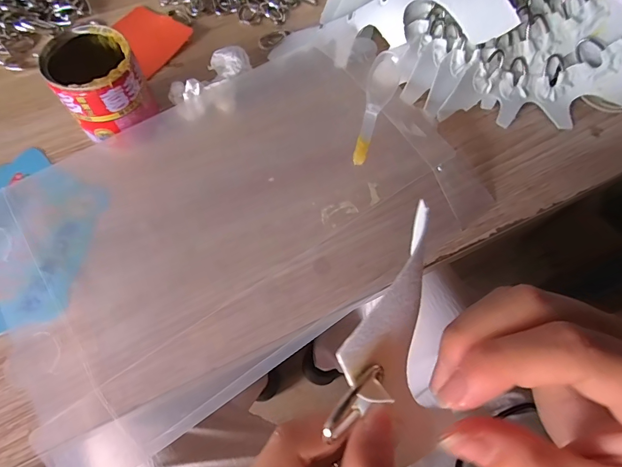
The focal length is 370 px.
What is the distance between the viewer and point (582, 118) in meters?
0.360

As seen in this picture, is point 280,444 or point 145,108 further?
point 145,108

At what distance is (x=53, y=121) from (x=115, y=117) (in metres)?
0.088

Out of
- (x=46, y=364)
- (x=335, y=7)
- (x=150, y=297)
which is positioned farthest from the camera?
(x=335, y=7)

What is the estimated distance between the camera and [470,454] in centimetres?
11.4

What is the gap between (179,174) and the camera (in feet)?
1.000

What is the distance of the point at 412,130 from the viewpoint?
1.006 ft

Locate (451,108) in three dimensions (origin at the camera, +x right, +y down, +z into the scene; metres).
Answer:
(0.125, -0.112, 0.337)

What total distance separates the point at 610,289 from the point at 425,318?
48.6 centimetres

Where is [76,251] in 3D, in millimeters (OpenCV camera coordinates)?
(-173, 13, 269)

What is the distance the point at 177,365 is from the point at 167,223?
10.7 centimetres

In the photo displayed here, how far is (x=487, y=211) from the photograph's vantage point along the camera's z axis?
314 mm

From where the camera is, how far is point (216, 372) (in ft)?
0.806

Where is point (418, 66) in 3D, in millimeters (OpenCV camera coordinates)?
(96, -149, 336)

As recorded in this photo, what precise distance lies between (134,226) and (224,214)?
0.229 ft

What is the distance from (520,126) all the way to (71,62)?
38.1 cm

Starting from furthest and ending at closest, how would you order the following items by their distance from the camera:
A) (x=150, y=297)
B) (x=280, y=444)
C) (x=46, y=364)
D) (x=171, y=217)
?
(x=171, y=217) → (x=150, y=297) → (x=46, y=364) → (x=280, y=444)

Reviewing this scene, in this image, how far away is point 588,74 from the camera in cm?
34.1

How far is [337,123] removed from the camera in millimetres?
303

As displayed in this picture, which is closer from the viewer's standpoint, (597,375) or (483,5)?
(597,375)

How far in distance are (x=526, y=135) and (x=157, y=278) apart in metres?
0.342

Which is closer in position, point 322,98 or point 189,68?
point 322,98

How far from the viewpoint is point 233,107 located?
0.328 m
